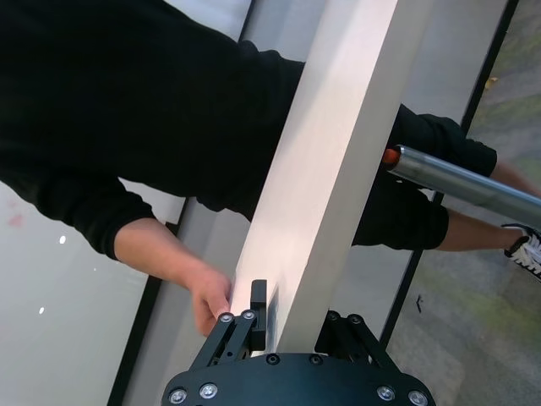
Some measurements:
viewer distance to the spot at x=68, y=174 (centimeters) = 59.7
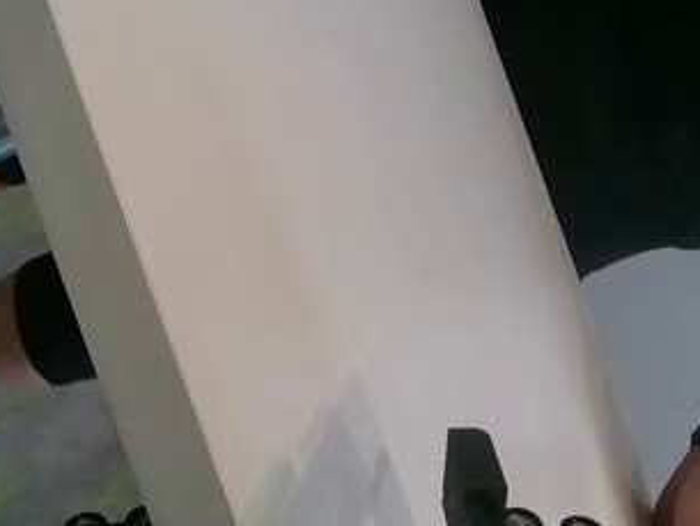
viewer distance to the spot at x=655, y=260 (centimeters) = 131.9
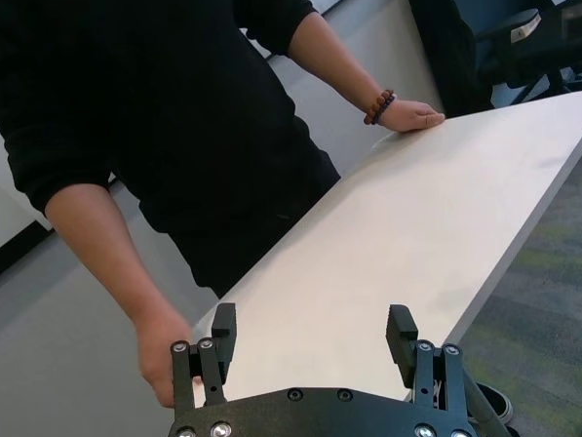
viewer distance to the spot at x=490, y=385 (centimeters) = 104.6
